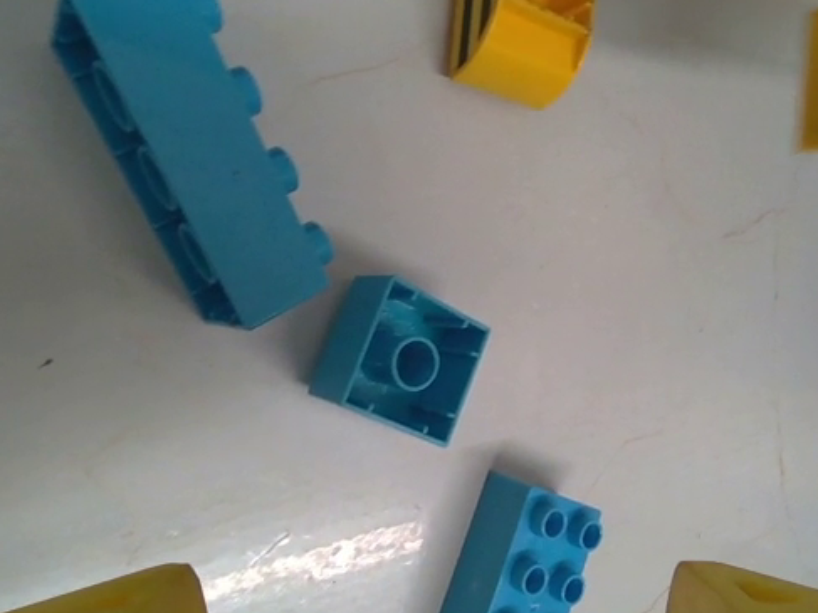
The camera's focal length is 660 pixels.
Prompt: If this photo were flipped upside down, would the blue brick located at <402, 353> appear above the light blue lego located at <133, 42>?
Response: yes

Prompt: If the robot must leave behind whichever item appears nearer the top of the photo, which of the light blue lego located at <133, 42> or the blue brick located at <402, 353> does it take?
Response: the blue brick

Prompt: If a radar at the camera scanned the scene, which of the light blue lego located at <133, 42> or the blue brick located at <402, 353> would give the longer echo delay?
Response: the blue brick

Prompt: With x increasing rightward in the image, would sorting the list [the light blue lego located at <133, 42>, the blue brick located at <402, 353>] by ascending x leave it unchanged?
Response: yes

Prompt: Would pulling the light blue lego located at <133, 42> to the left bring it closer to the centre of the photo?
Response: no

Prompt: If an ultrasonic sensor beside the lens pinged both, which echo would return last: the blue brick located at <402, 353> or the light blue lego located at <133, 42>?
Response: the blue brick

